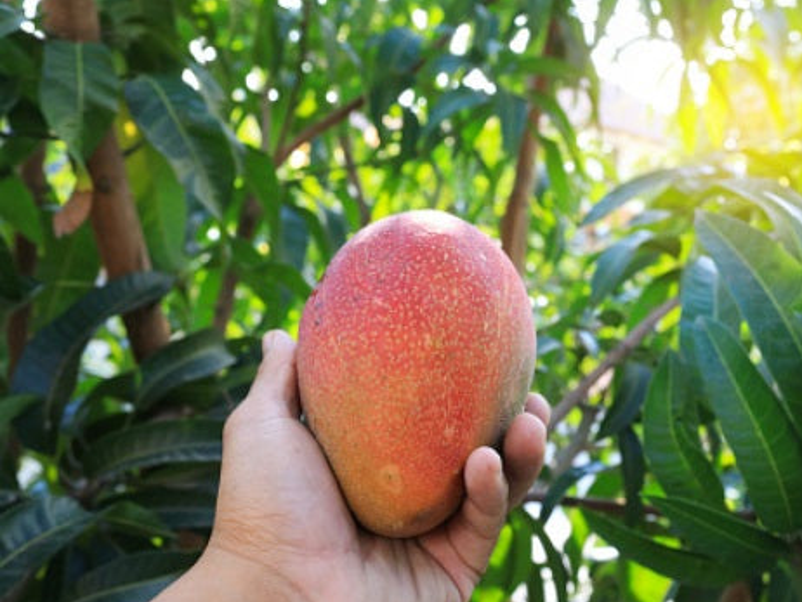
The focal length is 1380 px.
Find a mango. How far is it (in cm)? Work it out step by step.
Location: (412, 363)
Opposite edges: (384, 533), (440, 214)
Span in pixels = sqrt((440 - 384)^2 + (533 - 214)^2) = 324 px
Real span: about 12.0 cm
Depth = focal length * real span / span in pixels = 1380 * 12.0 / 324 = 51.1 cm
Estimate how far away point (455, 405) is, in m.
0.505
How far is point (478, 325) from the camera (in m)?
0.511
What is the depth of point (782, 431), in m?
0.548
